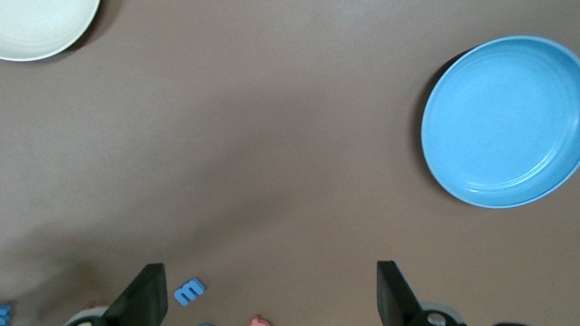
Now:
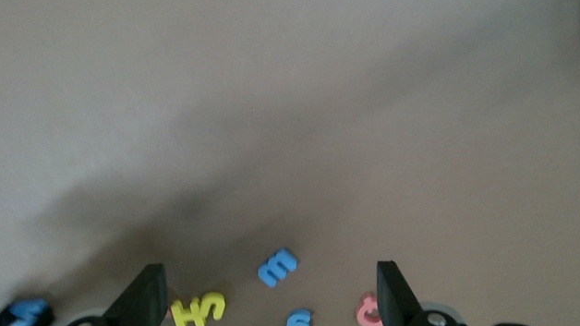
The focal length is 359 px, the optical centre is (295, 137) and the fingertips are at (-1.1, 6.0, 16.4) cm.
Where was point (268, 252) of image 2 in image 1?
[183, 280]
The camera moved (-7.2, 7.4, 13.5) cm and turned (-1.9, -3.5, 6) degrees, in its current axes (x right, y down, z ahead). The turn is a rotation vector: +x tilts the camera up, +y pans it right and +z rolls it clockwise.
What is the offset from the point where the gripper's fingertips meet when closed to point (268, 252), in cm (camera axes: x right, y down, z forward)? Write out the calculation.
Same point in image 1: (183, 280)
Lens distortion: small
With the camera's turn undone = (183, 280) rotated by (1.9, 3.5, -6) degrees = (222, 274)
Disparity in x = 222 - 268 = -46 px
Pixels from centre = 222 - 295 = -73 px
Depth = (focal length * move right - pixels from centre * move ahead) / disparity = (359 * (-7.2) - (-73) * 13.5) / (-46) = (-2584.8 - (-985.5)) / (-46) = -1599.3 / (-46) = 34.8 cm
Right of the camera ≈ -2.7 cm
Down from the camera ≈ 11.3 cm
From the fingertips = (right, down, depth) - fingertips = (-2.7, 11.3, 34.8) - (-1.1, 6.0, 16.4) = (-1.6, 5.3, 18.4) cm
Between the fingers? no
